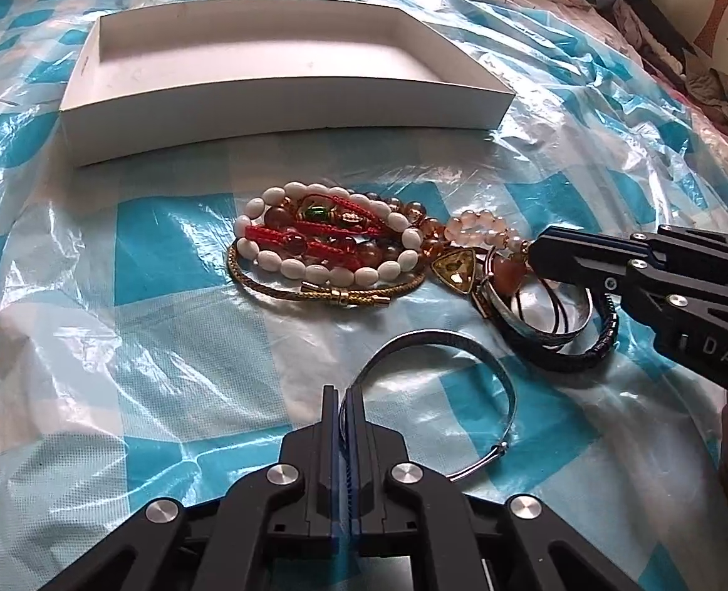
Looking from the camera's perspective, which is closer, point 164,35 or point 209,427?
point 209,427

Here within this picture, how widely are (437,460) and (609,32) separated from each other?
1.28 m

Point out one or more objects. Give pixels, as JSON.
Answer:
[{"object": "stacked bangles", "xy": [557, 325]}, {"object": "gold cord bracelet", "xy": [312, 290]}, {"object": "silver bangle", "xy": [469, 362]}, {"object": "empty white box", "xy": [275, 74]}]

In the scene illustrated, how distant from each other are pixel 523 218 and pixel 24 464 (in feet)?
0.88

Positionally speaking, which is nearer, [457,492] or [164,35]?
[457,492]

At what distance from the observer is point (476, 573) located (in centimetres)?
5.0

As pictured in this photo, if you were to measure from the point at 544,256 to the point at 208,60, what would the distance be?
26.5 centimetres

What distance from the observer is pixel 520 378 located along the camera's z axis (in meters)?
0.15

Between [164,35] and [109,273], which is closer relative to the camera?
[109,273]

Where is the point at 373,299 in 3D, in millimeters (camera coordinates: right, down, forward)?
(4, 2, 151)

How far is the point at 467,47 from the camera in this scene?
1.137 ft

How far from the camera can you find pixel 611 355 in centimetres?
17.2

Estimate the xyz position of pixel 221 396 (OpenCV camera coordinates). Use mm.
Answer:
(-46, 33, 117)

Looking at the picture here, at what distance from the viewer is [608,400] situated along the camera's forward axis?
151 mm

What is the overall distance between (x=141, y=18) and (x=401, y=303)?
0.31 m

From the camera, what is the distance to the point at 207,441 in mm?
105

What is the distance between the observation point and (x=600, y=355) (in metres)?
0.17

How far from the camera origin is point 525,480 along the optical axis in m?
0.12
